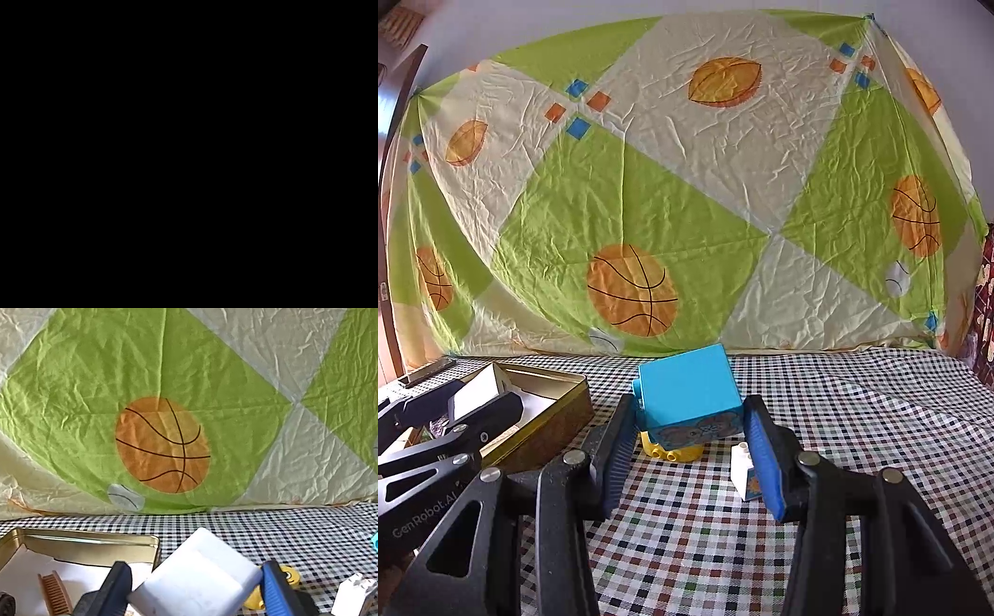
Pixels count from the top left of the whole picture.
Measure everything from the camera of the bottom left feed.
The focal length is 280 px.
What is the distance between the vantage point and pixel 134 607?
9.6cm

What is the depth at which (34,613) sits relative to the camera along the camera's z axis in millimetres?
209

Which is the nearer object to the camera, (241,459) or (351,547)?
(351,547)

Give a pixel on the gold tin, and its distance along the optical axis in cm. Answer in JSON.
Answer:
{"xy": [86, 540], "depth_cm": 30.5}

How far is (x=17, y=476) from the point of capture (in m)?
0.432

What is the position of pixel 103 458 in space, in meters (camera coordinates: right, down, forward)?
(-0.137, -0.007, 0.435)

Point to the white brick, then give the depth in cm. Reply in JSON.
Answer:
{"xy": [353, 597], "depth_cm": 20.4}

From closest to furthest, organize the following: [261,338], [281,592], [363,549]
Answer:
[281,592] → [363,549] → [261,338]

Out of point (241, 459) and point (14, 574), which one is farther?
point (241, 459)

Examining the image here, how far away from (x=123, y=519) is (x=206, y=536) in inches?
15.01

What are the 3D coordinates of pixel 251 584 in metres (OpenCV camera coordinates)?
(0.025, 0.049, 0.102)

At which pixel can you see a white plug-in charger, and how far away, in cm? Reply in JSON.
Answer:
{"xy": [194, 597], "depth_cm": 9.7}

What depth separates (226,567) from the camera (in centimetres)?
10.6

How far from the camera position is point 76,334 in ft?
1.279

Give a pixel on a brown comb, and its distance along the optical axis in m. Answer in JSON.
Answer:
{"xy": [54, 592], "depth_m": 0.230}

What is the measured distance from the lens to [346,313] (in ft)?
1.523

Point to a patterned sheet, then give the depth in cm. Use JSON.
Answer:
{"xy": [158, 367], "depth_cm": 42.4}

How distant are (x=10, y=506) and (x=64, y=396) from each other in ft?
0.755

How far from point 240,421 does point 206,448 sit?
7.6cm

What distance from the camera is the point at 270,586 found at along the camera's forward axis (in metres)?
0.097

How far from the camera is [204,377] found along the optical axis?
0.440m

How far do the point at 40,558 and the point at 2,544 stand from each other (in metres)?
0.055
